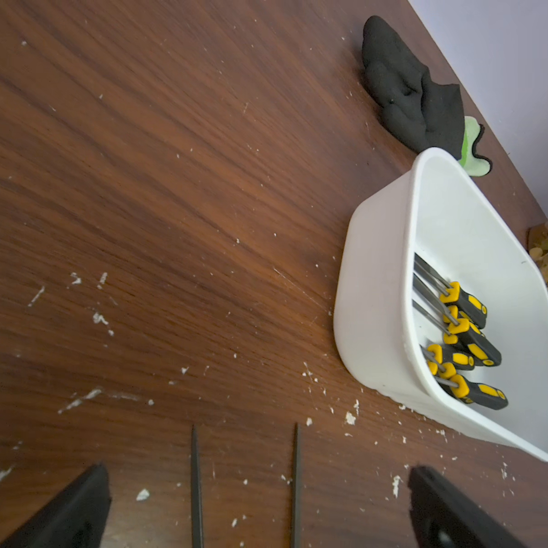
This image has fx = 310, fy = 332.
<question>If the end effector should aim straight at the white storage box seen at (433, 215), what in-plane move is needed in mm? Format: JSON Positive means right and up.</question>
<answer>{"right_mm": 150, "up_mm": 29}</answer>
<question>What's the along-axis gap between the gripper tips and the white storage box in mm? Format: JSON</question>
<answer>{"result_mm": 197}</answer>
